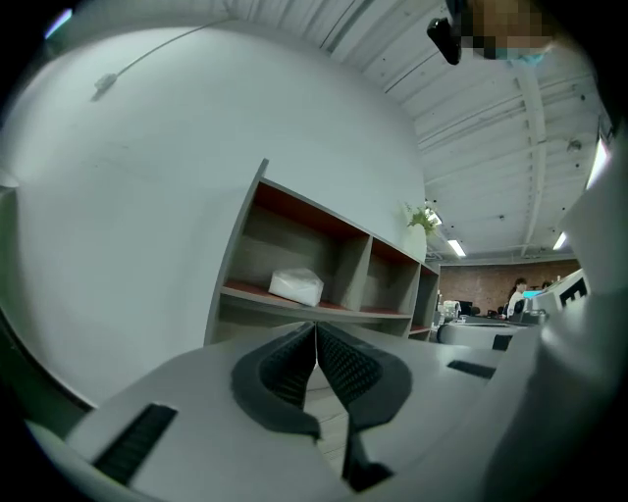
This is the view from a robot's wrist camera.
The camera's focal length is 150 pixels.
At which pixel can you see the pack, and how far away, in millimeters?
(x=296, y=285), 281 mm

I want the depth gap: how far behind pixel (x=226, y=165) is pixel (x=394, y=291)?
Behind pixel (x=226, y=165), at a greater camera distance, sits pixel (x=394, y=291), by 226 mm.

